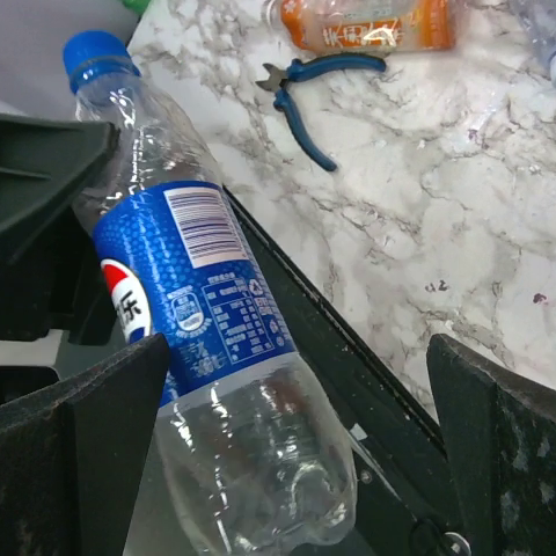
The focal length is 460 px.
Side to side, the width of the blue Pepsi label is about two inches.
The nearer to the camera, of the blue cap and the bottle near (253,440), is the bottle.
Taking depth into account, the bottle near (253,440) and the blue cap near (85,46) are seven inches apart.
